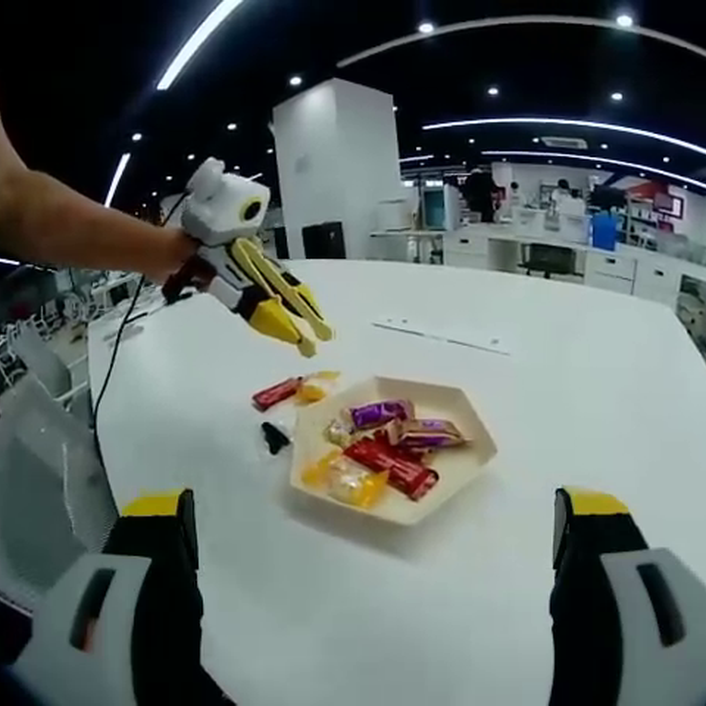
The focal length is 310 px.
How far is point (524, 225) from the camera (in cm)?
202.3
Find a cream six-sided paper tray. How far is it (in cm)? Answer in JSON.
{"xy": [461, 464], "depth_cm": 29.4}
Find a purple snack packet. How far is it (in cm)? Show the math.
Pixel: (378, 412)
Edge pixels: (351, 419), (412, 405)
Size in pixels = √((412 − 351)² + (419 − 405)²) = 63 px
True size ≈ 7.2 cm
Depth = focal length × true size / size in pixels = 310 × 7.2 / 63 = 35.4 cm
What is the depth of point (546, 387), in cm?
39.8
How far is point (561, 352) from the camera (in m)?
0.482
